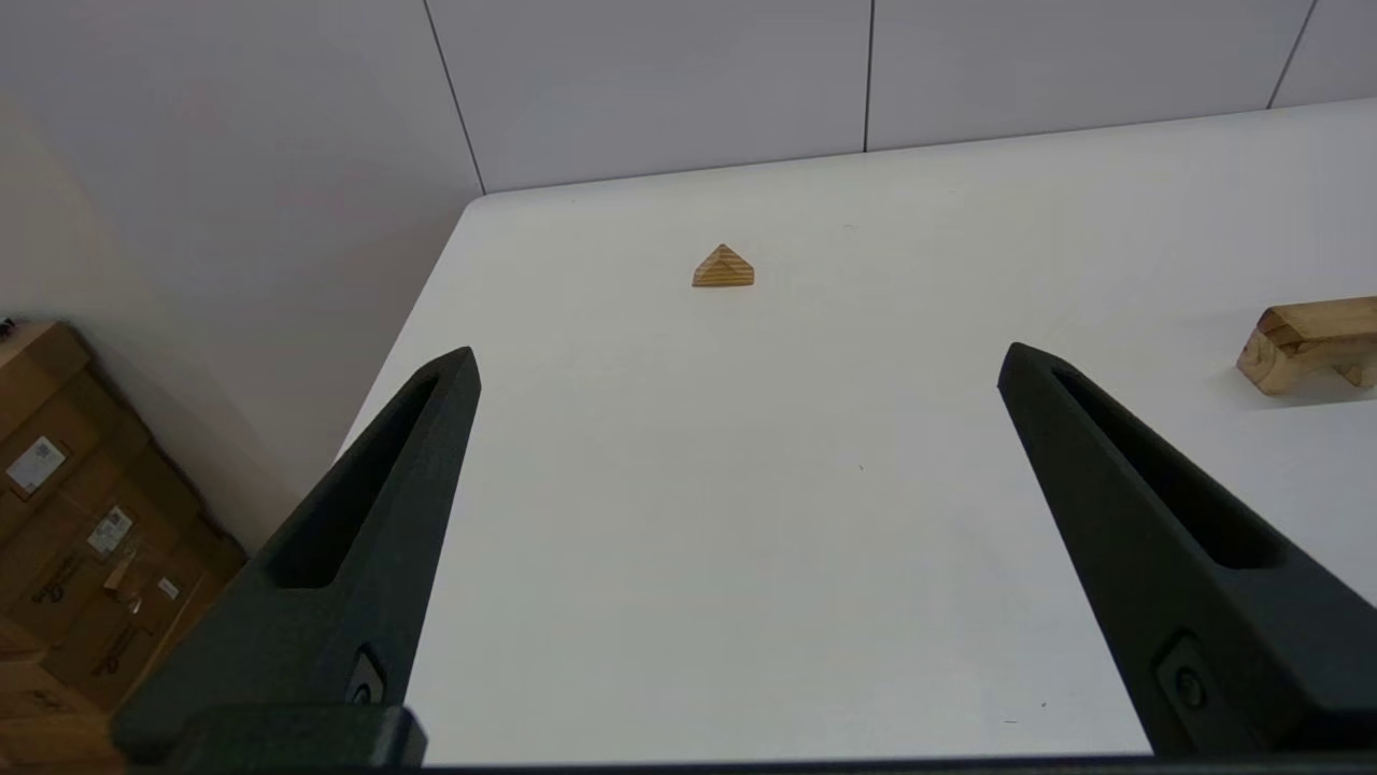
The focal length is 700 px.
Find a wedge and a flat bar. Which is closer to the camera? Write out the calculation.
Wedge: pixel (724, 267), depth ≈ 54.4 cm
Flat bar: pixel (1323, 319), depth ≈ 37.4 cm
Depths: 37.4 < 54.4
Answer: flat bar
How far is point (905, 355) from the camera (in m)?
0.459
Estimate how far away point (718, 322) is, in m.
0.507
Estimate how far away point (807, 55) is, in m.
0.648
